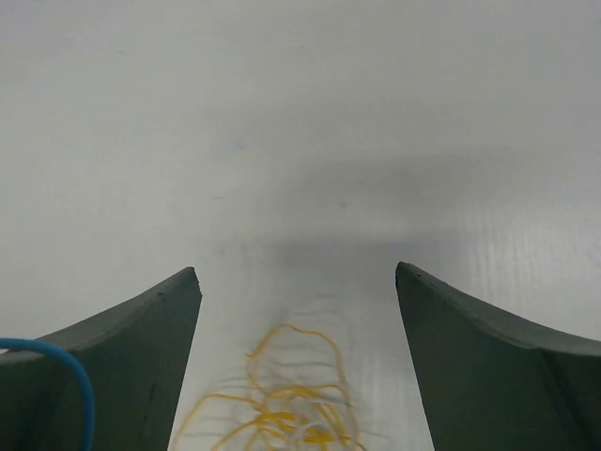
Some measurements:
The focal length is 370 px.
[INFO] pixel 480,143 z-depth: 19.4cm
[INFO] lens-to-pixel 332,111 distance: 21.9cm
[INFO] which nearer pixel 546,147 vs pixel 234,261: Pixel 546,147
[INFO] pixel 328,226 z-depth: 21.9cm
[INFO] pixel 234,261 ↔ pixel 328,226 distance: 6.6cm
